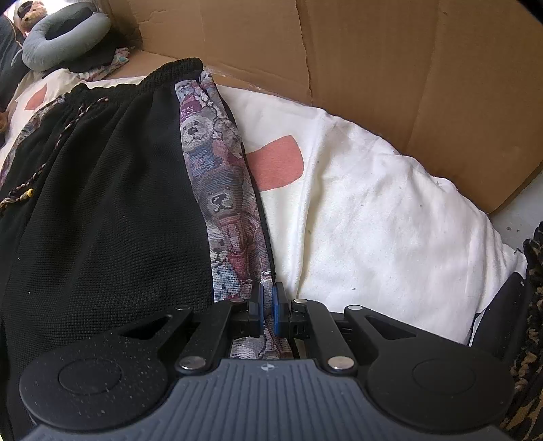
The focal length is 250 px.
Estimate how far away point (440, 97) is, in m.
0.133
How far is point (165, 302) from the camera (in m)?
0.149
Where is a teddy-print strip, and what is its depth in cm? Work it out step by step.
Pixel: (217, 170)
Edge pixels: (197, 200), (253, 188)
Size in pixels = √((253 - 197)² + (200 - 188)²) = 57 px
Physical size ≈ 4.0 cm
Depth = focal length · physical size / size in pixels = 250 · 4.0 / 57 = 17.5 cm
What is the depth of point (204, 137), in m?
0.178
